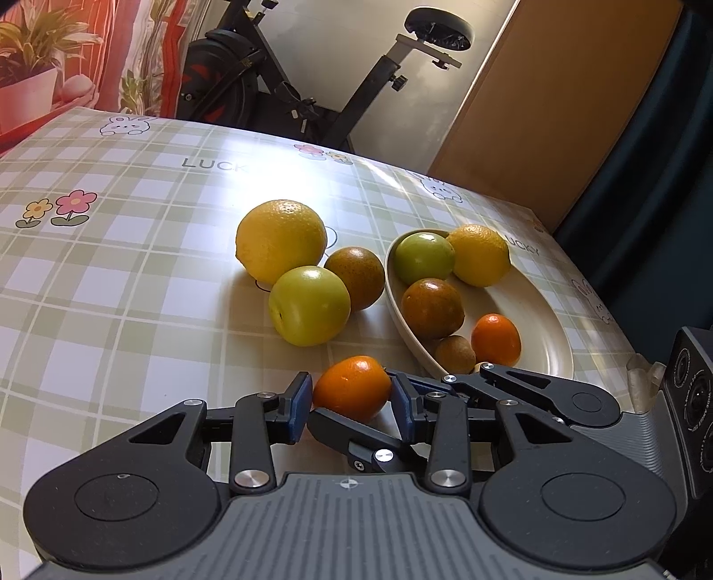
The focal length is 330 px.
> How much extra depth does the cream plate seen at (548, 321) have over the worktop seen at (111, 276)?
11.0 cm
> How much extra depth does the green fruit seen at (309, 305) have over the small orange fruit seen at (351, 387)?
3.0 cm
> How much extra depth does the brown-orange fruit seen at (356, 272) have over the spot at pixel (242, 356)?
2.8 cm
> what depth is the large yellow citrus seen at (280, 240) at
18.9 cm
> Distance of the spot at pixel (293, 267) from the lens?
19.5 cm
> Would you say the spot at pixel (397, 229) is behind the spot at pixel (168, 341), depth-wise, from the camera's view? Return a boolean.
true
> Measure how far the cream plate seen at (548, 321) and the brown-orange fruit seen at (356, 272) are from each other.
20.8 cm
